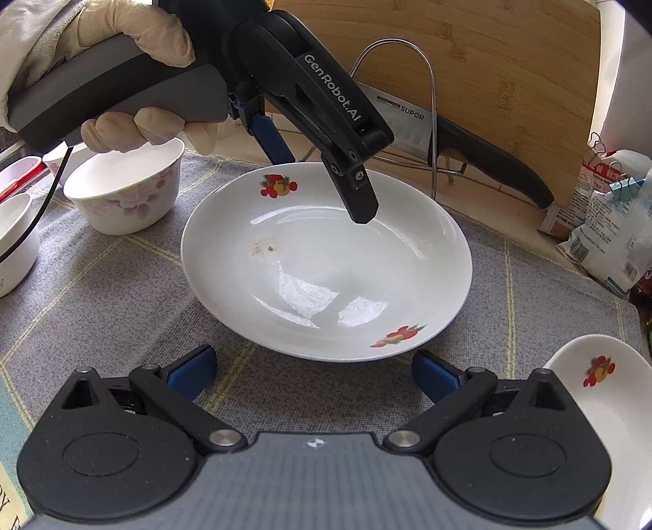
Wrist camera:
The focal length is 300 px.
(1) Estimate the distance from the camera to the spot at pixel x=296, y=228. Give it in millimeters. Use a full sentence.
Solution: Relative to the camera, the spot at pixel x=296, y=228 sits at a depth of 225 millimeters.
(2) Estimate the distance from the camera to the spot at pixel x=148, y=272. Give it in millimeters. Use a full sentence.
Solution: Relative to the camera, the spot at pixel x=148, y=272 sits at a depth of 193 millimeters.
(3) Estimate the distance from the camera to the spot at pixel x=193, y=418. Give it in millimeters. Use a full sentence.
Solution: Relative to the camera, the spot at pixel x=193, y=418 sits at a depth of 62 millimeters.
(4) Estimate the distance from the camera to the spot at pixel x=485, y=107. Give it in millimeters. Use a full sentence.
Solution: Relative to the camera, the spot at pixel x=485, y=107 sits at a depth of 215 millimeters.
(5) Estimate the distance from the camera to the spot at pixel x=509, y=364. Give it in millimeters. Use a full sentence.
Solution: Relative to the camera, the spot at pixel x=509, y=364 sits at a depth of 158 millimeters.
